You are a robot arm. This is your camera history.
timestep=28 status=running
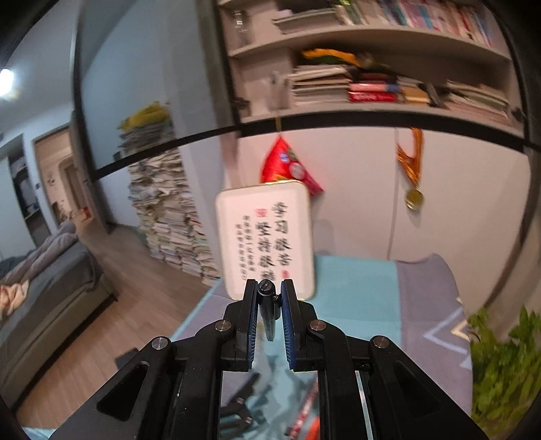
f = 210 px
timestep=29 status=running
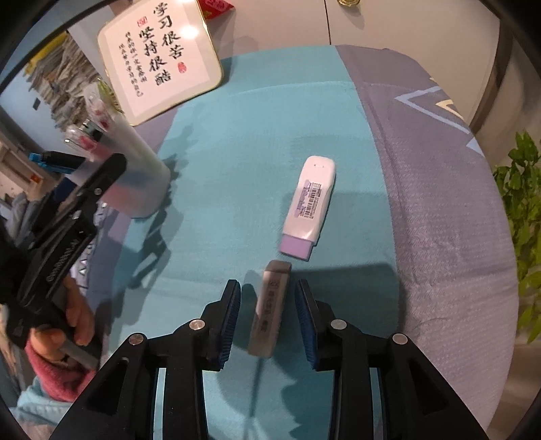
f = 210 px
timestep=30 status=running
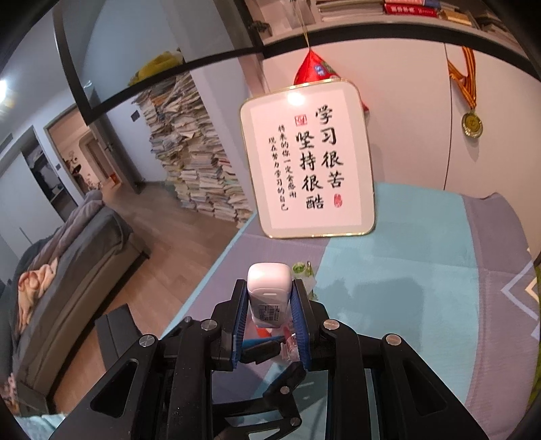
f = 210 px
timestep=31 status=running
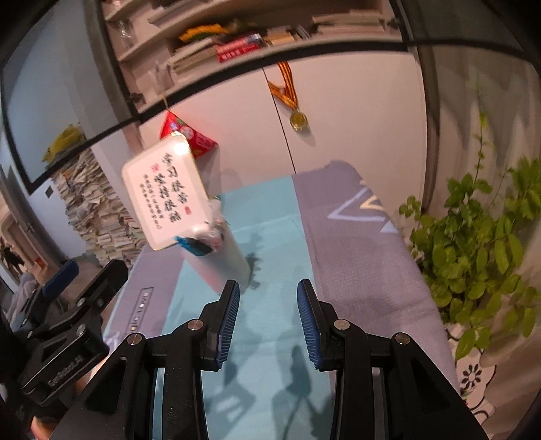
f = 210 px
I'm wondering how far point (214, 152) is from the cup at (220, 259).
Approx. 21.5 inches
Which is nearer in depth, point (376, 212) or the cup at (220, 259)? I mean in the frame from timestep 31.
The cup at (220, 259)
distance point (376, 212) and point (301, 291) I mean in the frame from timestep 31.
Approx. 12.0 inches
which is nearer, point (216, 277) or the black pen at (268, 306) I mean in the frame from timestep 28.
The black pen at (268, 306)
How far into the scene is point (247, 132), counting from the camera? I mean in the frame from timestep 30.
Approx. 12.2 inches
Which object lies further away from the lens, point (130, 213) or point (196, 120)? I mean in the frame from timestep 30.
Point (130, 213)
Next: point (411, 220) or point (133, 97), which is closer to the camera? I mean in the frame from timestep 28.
Point (133, 97)
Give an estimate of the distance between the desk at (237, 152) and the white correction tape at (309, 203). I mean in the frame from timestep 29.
Approx. 3.9 inches
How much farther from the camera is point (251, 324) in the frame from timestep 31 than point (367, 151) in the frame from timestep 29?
3.8 inches
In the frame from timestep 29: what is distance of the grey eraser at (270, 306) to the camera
Approx. 4.8 inches
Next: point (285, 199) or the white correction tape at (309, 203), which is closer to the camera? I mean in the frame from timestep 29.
The white correction tape at (309, 203)
